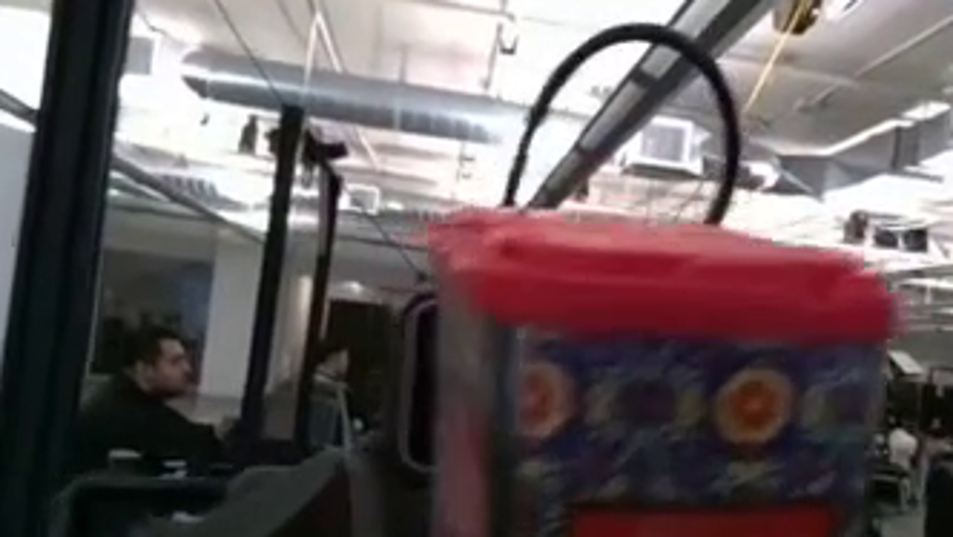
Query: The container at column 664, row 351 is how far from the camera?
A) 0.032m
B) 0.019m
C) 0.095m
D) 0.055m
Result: C)
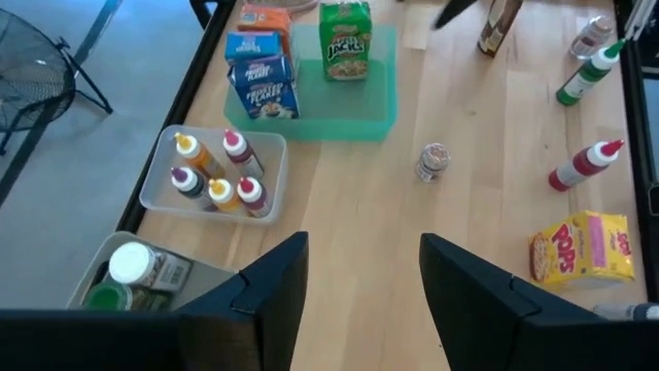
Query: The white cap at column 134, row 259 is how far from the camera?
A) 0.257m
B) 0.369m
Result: B)
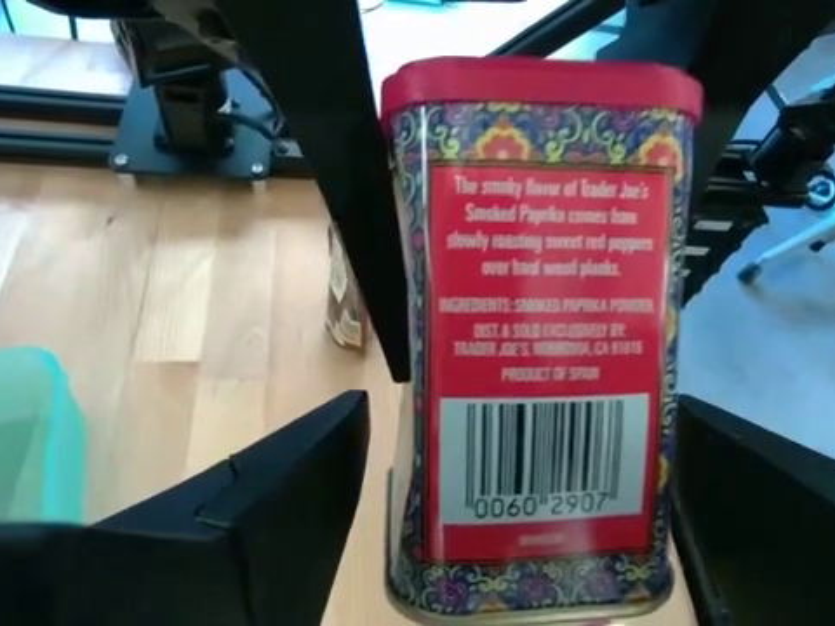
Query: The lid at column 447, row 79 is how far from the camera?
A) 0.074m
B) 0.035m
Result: A)
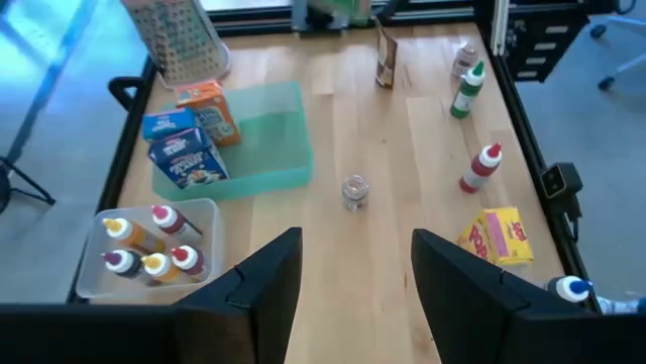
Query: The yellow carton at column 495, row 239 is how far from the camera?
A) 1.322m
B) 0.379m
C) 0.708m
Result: B)
